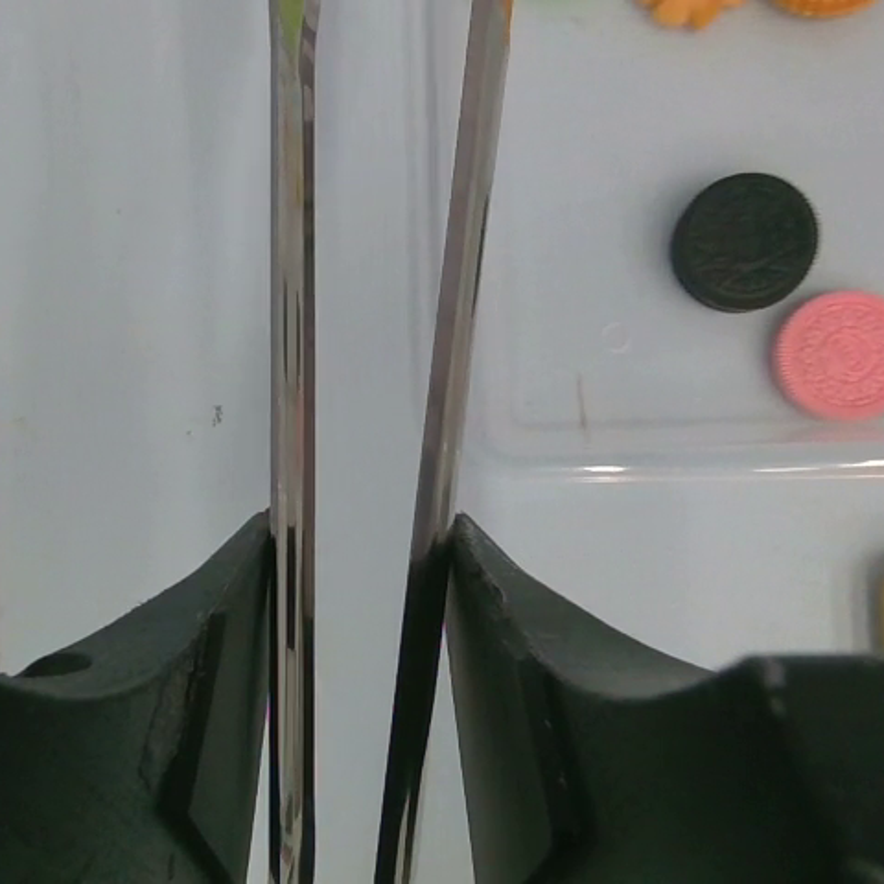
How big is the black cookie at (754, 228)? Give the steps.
Actual size ≈ 4.6 cm
Edges: (705, 302), (785, 183)
Size in pixels = √((785 - 705)² + (302 - 183)²) = 143 px
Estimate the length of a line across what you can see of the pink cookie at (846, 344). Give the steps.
Actual size ≈ 4.3 cm
Edges: (846, 291), (846, 418)
Size in pixels = 418 - 291 = 127 px
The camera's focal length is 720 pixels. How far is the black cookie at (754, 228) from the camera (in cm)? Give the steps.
Distance from the camera = focal length × actual size / size in pixels = 720 × 4.6 / 143 = 23.2 cm
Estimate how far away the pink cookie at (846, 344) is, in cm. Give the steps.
Distance from the camera = focal length × actual size / size in pixels = 720 × 4.3 / 127 = 24.4 cm
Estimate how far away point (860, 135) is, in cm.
24.6
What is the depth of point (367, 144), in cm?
27.5
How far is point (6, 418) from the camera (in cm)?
29.9
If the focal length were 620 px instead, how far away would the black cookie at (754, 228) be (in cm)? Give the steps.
Distance from the camera = focal length × actual size / size in pixels = 620 × 4.6 / 143 = 19.9 cm
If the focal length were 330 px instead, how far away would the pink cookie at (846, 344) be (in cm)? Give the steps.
Distance from the camera = focal length × actual size / size in pixels = 330 × 4.3 / 127 = 11.2 cm
